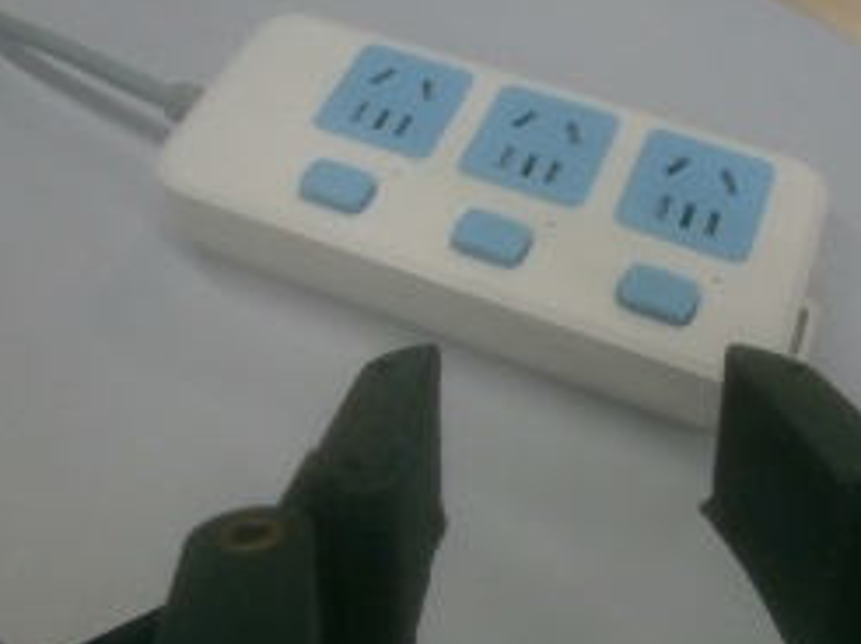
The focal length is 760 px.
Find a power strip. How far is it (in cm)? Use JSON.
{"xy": [582, 236], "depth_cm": 18.7}
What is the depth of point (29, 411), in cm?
19.4
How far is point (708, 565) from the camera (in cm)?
18.0
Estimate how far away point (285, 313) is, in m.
0.209
